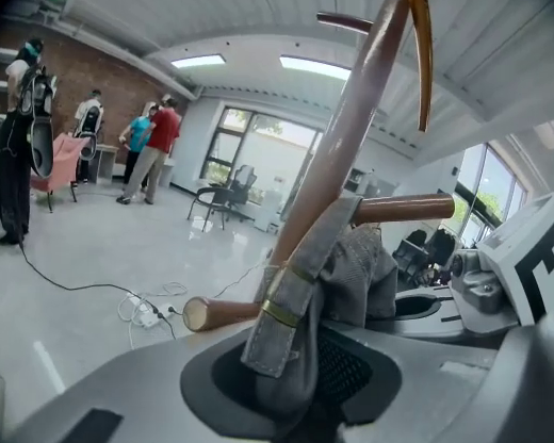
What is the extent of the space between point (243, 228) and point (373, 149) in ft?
9.889

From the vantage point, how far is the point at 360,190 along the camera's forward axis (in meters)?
2.782

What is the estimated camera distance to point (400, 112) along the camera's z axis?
1.939 m

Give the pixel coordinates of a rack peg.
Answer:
[404,209]

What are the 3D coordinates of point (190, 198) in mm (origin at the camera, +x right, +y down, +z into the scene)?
(-2085, -571, 3672)

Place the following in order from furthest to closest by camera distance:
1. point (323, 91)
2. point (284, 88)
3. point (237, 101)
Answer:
point (237, 101)
point (284, 88)
point (323, 91)

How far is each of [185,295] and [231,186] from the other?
9.107ft

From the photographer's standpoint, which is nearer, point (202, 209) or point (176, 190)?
point (202, 209)

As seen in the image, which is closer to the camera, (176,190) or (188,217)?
(188,217)

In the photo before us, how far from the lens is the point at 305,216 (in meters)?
0.130

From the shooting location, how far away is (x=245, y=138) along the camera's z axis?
12.643 ft

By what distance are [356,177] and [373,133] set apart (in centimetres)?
102.8

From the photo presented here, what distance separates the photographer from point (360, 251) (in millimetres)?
100

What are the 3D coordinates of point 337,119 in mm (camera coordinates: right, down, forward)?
(47, -83, 114)

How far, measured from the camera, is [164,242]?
166.0cm

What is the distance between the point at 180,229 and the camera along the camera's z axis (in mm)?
2108

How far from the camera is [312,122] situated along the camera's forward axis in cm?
322.3

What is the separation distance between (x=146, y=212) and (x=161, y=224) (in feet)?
1.514
